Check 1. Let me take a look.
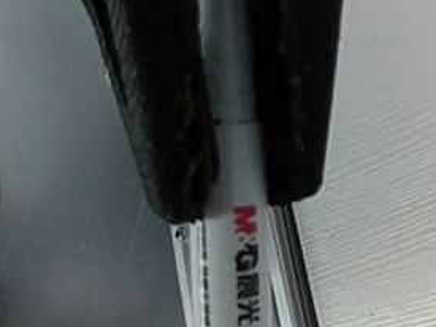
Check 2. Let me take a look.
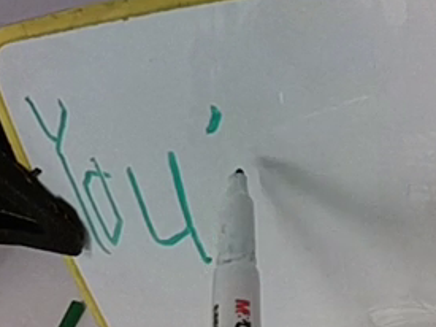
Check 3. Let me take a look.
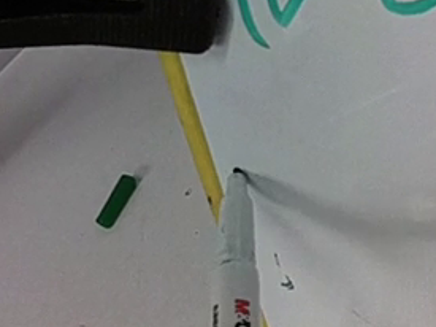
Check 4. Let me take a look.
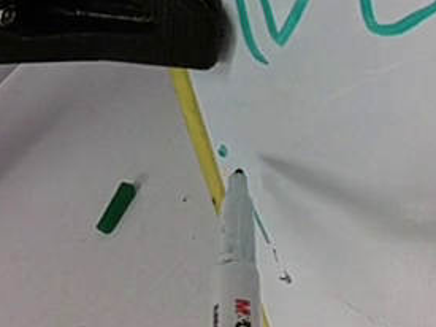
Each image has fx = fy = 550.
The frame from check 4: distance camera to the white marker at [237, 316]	10.9 cm
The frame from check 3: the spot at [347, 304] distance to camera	15.5 cm
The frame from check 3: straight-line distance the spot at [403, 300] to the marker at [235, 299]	5.5 cm
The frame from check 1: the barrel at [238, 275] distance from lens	6.6 cm
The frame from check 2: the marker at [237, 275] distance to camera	11.6 cm
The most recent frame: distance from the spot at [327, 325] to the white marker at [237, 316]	8.9 cm
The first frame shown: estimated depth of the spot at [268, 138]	6.5 cm
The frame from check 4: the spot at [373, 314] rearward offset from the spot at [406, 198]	3.7 cm
